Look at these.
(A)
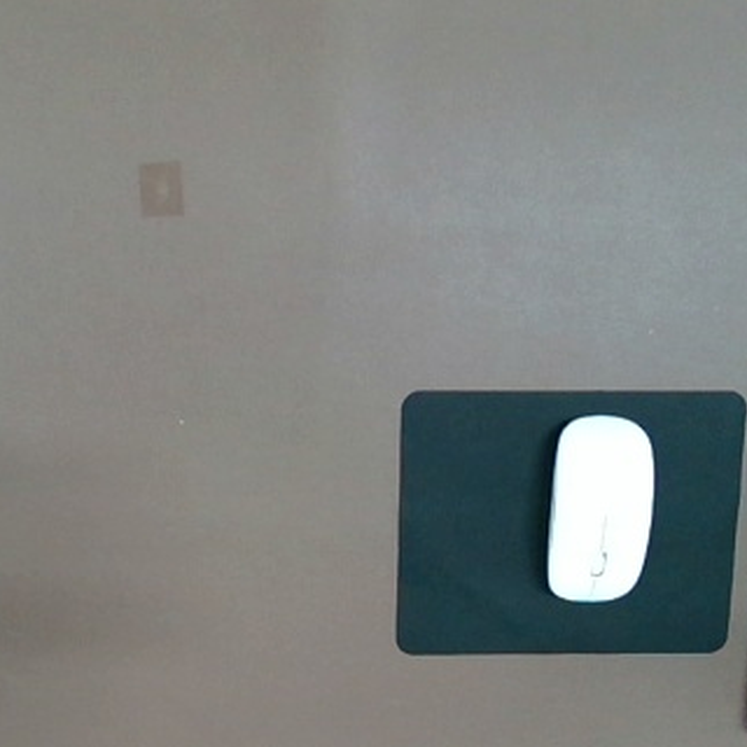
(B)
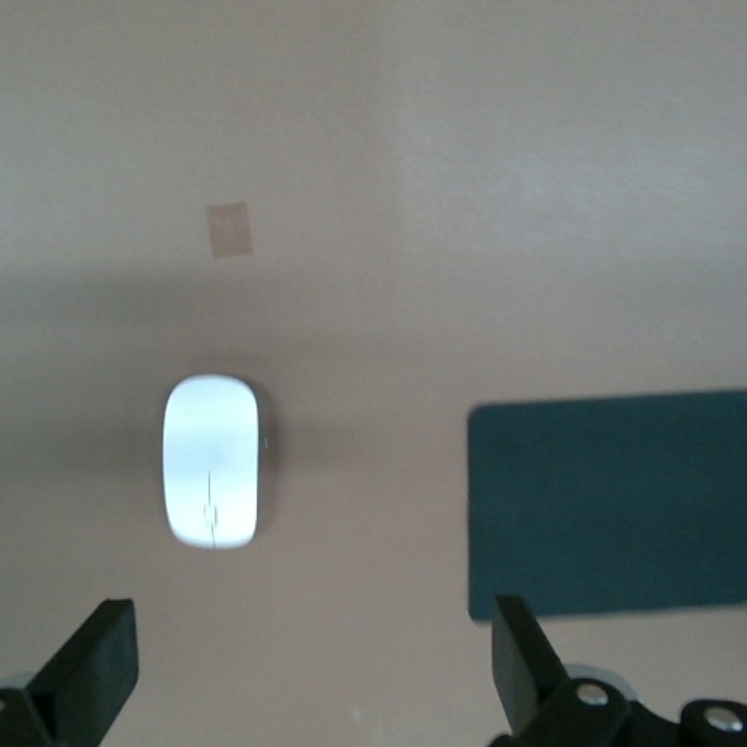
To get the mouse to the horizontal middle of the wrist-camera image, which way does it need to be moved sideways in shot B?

Right

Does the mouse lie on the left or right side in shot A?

Right

